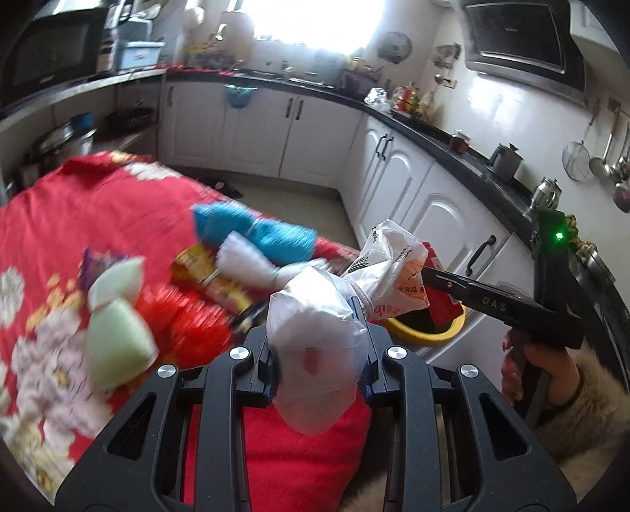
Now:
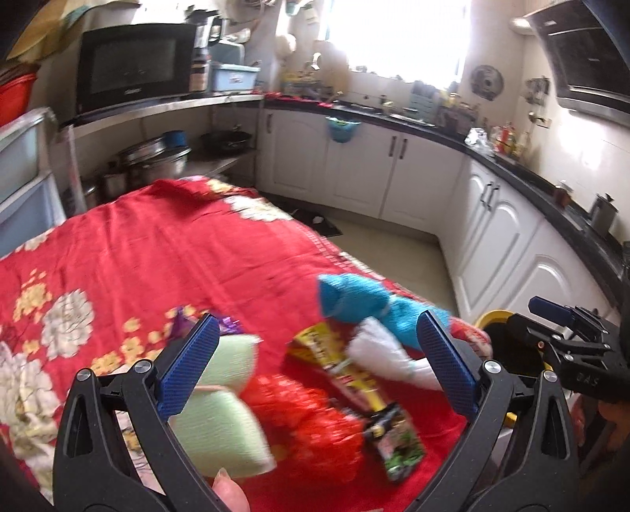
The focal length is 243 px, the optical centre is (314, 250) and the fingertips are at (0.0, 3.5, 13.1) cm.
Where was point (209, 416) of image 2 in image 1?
[107, 323]
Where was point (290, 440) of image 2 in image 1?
[171, 335]
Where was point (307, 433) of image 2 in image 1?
[180, 324]
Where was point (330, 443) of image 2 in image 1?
[198, 329]
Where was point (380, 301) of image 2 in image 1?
[244, 222]
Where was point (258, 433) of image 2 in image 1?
[143, 330]
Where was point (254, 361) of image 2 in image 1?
[140, 278]
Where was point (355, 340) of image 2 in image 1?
[220, 252]
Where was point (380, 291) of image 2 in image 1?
[243, 214]
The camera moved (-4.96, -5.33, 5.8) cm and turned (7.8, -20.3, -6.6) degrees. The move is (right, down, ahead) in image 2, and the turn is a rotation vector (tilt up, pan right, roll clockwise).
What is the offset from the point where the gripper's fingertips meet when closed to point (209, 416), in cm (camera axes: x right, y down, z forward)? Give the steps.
In image 1: (107, 323)
Lens distortion: too large to triangulate
Depth ≈ 13.5 cm
Right of the camera ≈ -7.7 cm
Down from the camera ≈ 12.2 cm
Offset = (right, down, depth) - fingertips = (-7.7, 12.2, 13.5) - (0.0, 3.5, 13.1) = (-7.7, 8.7, 0.4) cm
Is that point where the fingertips would close? no
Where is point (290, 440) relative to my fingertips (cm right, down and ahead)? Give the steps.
In image 1: (171, 335)
Lens distortion: too large to triangulate
Depth ≈ 13.9 cm
Right of the camera ≈ -1.8 cm
Down from the camera ≈ 14.1 cm
Offset = (right, down, depth) - fingertips = (-1.8, 14.1, 13.9) - (0.0, 3.5, 13.1) = (-1.8, 10.6, 0.8) cm
Is that point where the fingertips would close? no
